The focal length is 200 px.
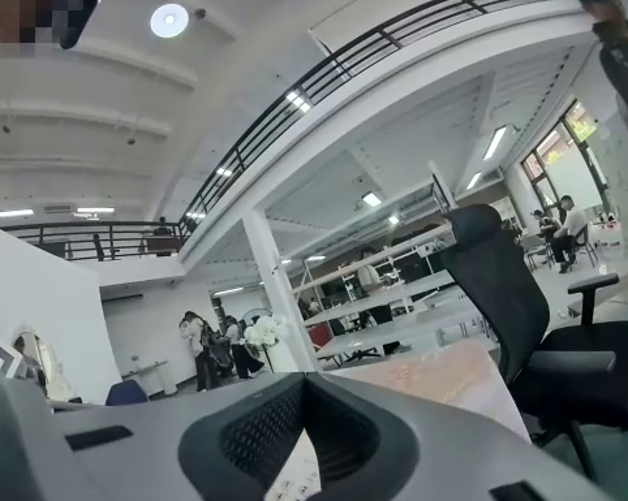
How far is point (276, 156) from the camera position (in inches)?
86.27

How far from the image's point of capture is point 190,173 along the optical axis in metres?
5.59

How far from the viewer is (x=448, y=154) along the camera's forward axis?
120.84 inches

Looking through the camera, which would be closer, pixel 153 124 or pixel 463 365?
pixel 463 365

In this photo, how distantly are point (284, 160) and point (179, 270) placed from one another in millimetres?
3308

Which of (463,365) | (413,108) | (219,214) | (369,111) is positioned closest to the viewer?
(463,365)

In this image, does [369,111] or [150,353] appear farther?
[150,353]

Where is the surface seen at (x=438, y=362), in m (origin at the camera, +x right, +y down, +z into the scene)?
(0.303, 0.259, 0.382)

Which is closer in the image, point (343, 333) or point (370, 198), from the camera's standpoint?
point (343, 333)

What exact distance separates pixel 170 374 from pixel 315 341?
3.81 meters

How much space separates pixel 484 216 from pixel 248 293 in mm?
6058

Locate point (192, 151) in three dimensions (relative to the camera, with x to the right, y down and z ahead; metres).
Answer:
(-2.728, -2.338, 3.903)

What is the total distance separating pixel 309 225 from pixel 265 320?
13.175 ft

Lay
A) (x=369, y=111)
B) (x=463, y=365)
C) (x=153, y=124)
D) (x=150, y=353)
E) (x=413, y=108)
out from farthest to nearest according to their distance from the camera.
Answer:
(x=153, y=124)
(x=150, y=353)
(x=413, y=108)
(x=369, y=111)
(x=463, y=365)

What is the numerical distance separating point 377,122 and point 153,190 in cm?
669.7

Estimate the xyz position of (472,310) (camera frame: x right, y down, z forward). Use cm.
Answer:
(139.4, 48.1, 141.1)

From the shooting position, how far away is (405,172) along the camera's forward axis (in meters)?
3.33

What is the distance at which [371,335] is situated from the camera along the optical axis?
2089mm

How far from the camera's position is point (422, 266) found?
7.232 ft

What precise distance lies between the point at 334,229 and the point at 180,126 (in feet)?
16.71

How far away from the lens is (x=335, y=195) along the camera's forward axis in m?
3.58

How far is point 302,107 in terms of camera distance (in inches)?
97.22

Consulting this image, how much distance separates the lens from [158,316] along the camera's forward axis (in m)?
3.75
